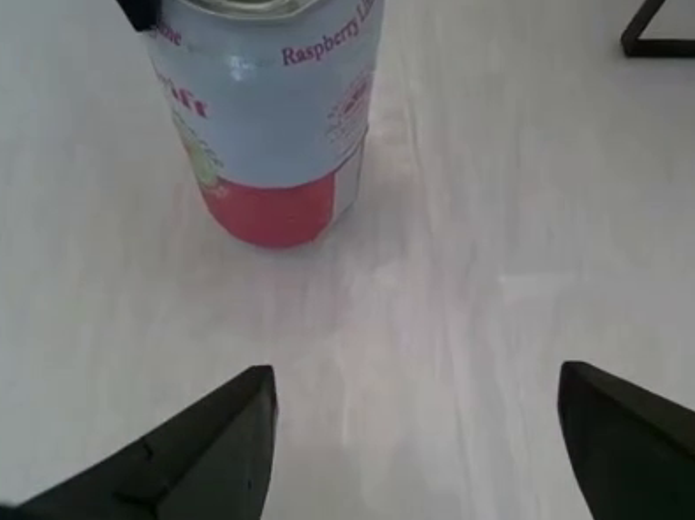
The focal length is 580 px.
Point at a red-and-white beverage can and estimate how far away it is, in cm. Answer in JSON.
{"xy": [264, 50], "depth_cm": 13.6}
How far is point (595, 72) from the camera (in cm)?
28.2
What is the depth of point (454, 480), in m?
0.22
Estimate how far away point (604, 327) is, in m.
0.24
